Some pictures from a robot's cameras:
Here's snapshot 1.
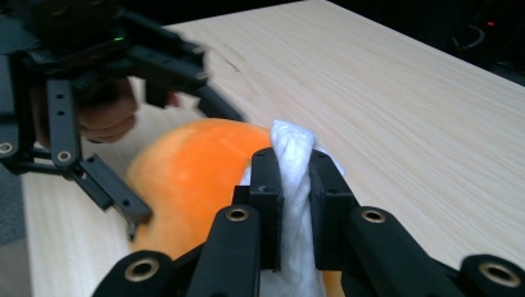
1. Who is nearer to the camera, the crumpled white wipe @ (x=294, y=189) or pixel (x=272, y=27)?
crumpled white wipe @ (x=294, y=189)
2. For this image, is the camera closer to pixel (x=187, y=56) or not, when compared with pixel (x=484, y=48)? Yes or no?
Yes
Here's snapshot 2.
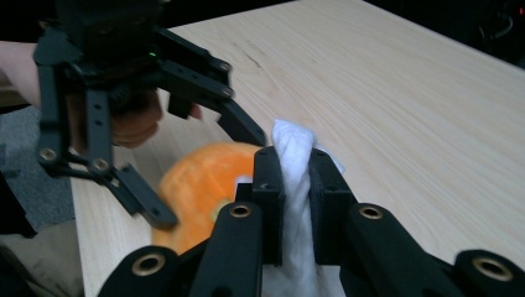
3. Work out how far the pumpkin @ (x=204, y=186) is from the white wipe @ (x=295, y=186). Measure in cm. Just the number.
4.9
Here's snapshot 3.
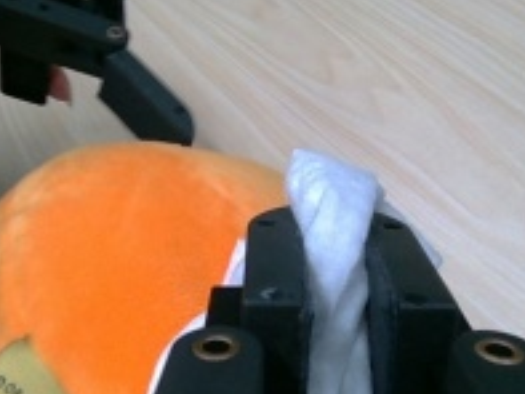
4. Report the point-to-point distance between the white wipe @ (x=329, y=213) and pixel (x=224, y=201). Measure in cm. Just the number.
3.5
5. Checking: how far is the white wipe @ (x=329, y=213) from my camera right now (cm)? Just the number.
10.4
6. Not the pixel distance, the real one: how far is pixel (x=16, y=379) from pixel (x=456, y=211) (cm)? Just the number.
19.0
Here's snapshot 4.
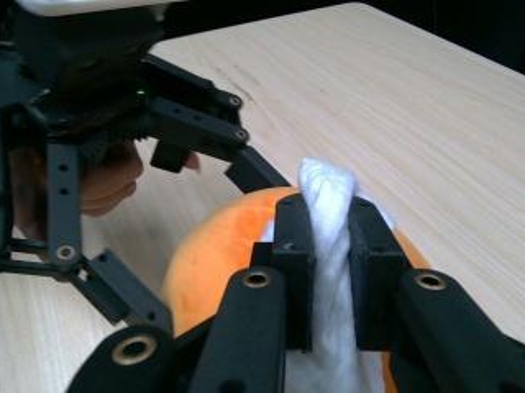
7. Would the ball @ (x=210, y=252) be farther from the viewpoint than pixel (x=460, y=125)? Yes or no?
No
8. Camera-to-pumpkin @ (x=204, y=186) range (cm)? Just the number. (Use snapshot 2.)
12.2
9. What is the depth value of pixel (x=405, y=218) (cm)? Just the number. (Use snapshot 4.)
27.3
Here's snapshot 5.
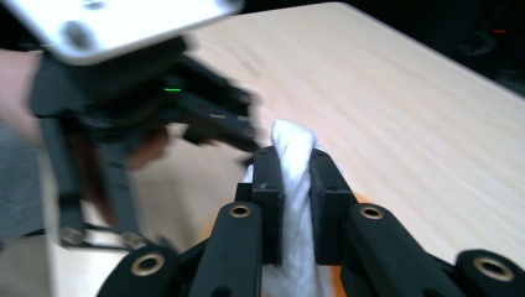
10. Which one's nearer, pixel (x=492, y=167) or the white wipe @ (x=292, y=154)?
white wipe @ (x=292, y=154)
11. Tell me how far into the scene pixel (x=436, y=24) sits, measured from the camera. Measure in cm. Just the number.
129.8
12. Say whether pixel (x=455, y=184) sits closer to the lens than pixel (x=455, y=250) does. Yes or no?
No
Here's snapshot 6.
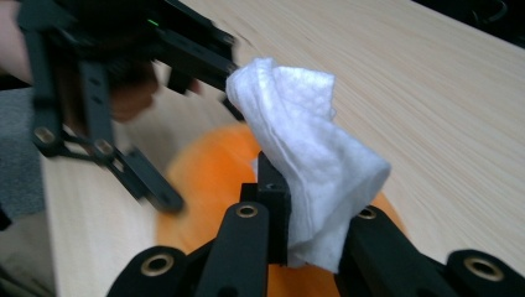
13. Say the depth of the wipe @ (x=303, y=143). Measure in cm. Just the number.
7.5
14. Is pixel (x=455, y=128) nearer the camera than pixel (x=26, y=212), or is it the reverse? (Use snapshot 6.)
pixel (x=455, y=128)
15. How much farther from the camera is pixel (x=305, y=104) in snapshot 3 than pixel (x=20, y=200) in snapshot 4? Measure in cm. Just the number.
14.7
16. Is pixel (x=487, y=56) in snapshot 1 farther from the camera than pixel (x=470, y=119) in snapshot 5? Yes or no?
Yes
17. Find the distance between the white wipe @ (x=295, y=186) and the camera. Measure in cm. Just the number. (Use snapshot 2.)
8.9
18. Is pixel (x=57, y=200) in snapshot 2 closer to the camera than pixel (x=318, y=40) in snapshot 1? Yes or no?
No
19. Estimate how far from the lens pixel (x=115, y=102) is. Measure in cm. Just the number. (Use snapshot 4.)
15.9
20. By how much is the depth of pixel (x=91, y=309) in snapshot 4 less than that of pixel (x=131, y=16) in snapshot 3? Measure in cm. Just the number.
15.4
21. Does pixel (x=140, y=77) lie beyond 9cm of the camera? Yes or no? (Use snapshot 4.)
Yes
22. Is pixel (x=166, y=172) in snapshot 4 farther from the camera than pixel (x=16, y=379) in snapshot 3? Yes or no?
Yes
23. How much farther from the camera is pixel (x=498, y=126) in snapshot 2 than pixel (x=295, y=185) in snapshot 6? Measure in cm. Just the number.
23.8
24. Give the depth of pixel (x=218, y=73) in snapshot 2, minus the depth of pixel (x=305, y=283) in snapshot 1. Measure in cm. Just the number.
11.8
